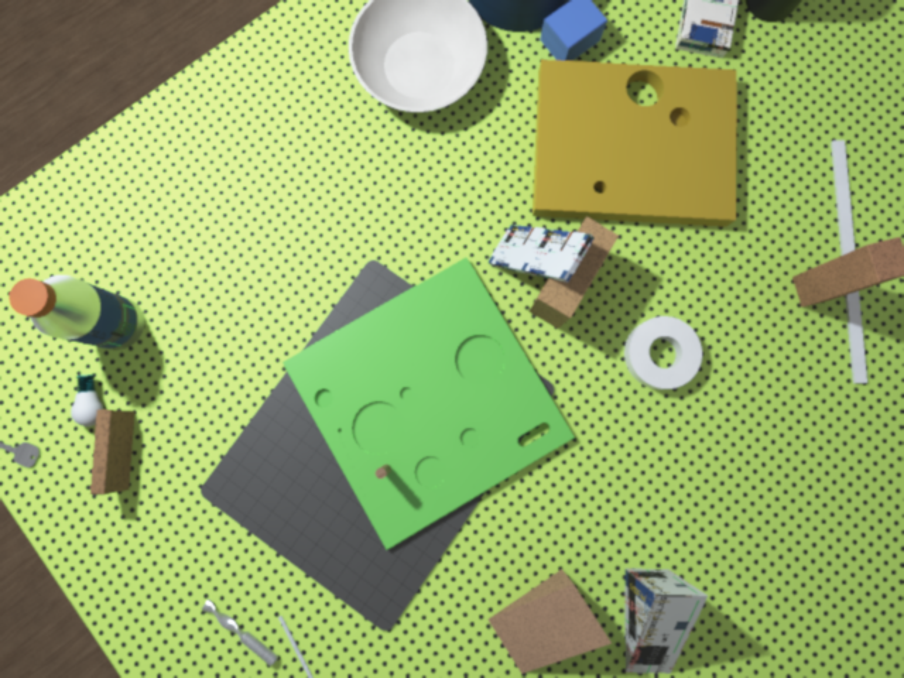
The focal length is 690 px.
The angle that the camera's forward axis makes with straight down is 7 deg.
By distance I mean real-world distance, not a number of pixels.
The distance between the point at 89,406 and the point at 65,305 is 128 millimeters.
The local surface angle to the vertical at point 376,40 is 44 deg.
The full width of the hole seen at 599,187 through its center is 13 millimeters.
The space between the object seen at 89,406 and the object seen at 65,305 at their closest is 27 millimeters.
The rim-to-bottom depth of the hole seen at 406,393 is 4 millimeters.
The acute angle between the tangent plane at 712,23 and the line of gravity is 90 deg.
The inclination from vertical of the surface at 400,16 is 43 deg.
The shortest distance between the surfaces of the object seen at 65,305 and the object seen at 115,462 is 60 millimeters.
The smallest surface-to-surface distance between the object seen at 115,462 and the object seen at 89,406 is 12 millimeters.
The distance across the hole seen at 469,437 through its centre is 19 millimeters.
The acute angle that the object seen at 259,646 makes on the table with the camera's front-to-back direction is 52 deg.
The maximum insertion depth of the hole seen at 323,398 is 6 millimeters.
